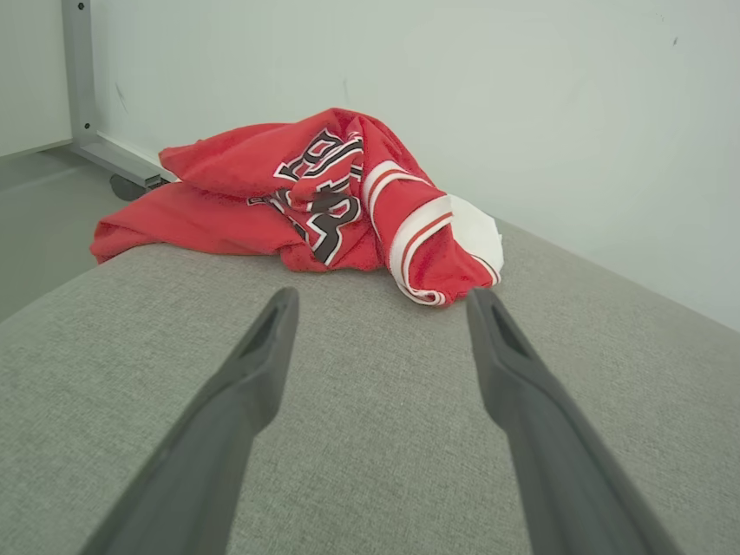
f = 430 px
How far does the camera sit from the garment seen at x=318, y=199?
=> about 27.0 cm
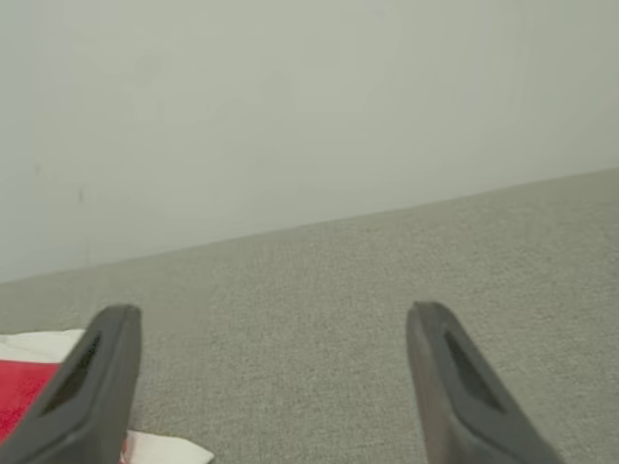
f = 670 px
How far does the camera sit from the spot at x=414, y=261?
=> about 41.8 cm
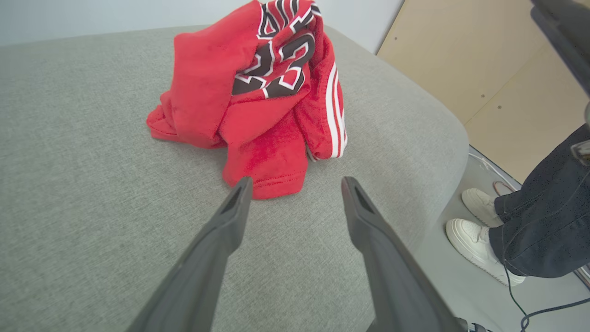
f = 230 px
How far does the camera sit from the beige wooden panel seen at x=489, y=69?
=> about 94.1 cm
